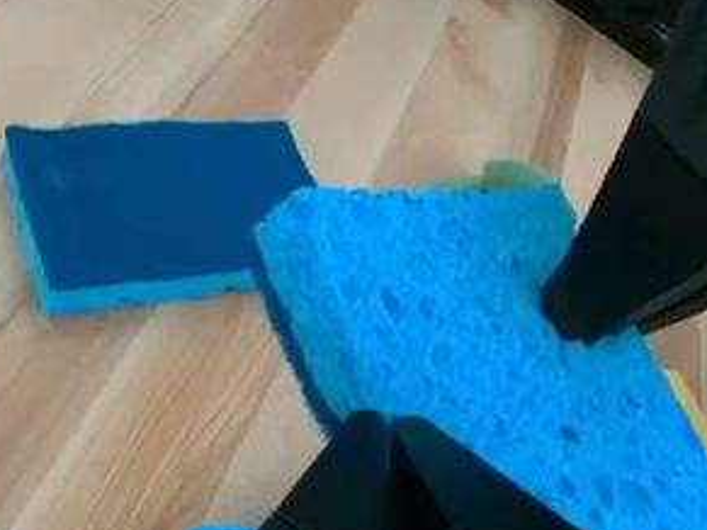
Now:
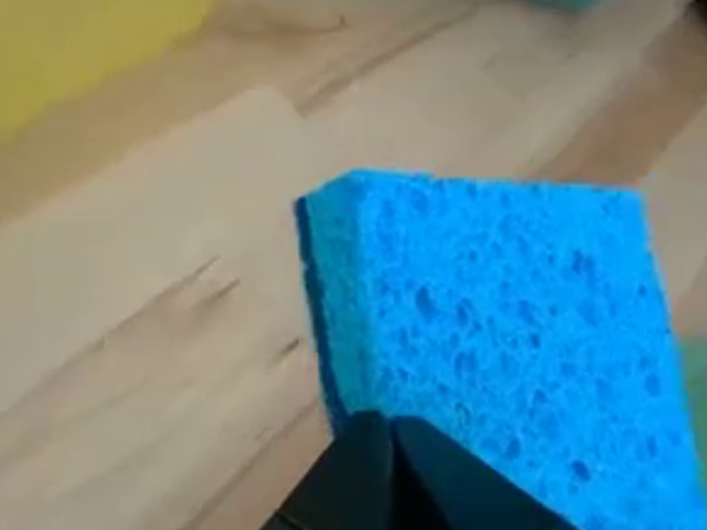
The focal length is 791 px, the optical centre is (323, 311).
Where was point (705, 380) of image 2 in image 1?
hidden
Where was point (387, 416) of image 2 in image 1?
on the gripper
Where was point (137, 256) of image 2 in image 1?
out of view
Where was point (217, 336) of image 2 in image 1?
out of view
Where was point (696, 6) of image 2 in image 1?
out of view
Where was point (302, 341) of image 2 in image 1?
out of view
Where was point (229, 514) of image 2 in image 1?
out of view
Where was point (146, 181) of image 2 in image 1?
out of view
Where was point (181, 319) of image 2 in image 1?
out of view
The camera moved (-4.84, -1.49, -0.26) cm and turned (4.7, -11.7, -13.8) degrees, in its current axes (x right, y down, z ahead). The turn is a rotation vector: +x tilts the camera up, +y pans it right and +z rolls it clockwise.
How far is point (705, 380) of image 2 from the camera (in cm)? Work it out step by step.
Match in image 1: hidden, so can't triangulate
Estimated depth: about 30.6 cm
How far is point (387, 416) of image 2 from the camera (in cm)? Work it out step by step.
Match in image 1: it moves with the camera, so can't triangulate
Estimated depth: about 10.6 cm
